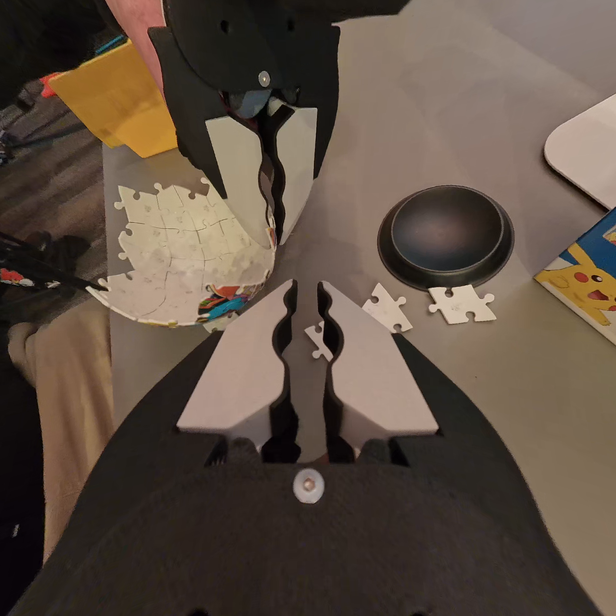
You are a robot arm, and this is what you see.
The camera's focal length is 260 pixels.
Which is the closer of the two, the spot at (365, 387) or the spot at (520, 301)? The spot at (365, 387), by the look of it.
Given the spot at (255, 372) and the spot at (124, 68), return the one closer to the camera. The spot at (255, 372) is the nearer one.
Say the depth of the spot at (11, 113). Approximately 245.1 cm.
